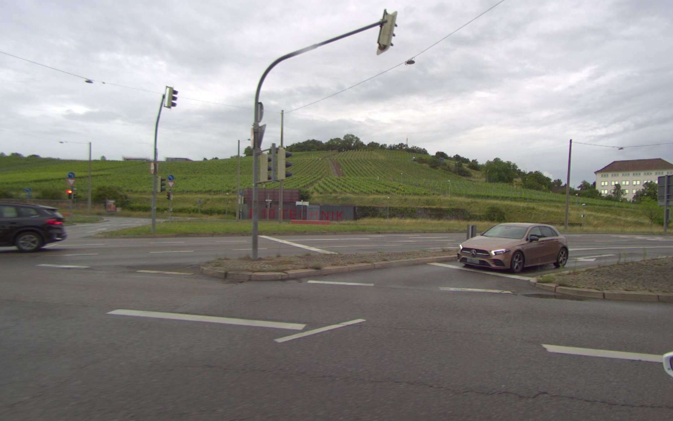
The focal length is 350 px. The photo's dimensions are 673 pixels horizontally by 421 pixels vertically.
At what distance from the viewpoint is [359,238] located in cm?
1910

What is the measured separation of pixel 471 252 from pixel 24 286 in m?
10.7

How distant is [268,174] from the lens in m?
10.7

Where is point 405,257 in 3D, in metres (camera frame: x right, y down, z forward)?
(2.27, 1.47, 11.58)

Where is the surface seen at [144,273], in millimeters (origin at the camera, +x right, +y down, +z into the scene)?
(-4526, 1434, 8353)

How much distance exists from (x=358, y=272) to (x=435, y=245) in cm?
861

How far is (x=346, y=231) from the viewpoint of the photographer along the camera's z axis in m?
24.4

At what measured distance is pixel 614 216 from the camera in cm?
6536

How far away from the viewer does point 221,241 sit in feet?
52.2

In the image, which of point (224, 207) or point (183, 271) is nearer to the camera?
point (183, 271)

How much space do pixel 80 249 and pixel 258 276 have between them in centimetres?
812

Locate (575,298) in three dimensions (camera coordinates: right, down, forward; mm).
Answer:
(5045, 1787, 7427)

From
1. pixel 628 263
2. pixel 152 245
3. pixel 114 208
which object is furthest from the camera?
pixel 114 208

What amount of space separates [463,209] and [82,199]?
6963 centimetres

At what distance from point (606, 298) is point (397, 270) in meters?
4.61

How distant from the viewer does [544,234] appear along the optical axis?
11.7m

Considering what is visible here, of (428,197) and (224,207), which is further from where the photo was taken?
(428,197)

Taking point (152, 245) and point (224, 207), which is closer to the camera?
point (152, 245)

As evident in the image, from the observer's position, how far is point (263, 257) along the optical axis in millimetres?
10500

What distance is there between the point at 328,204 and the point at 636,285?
53.3m

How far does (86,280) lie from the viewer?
7185 mm

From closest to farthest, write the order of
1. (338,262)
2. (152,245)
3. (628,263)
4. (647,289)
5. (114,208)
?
1. (647,289)
2. (338,262)
3. (628,263)
4. (152,245)
5. (114,208)

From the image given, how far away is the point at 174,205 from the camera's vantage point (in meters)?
64.0
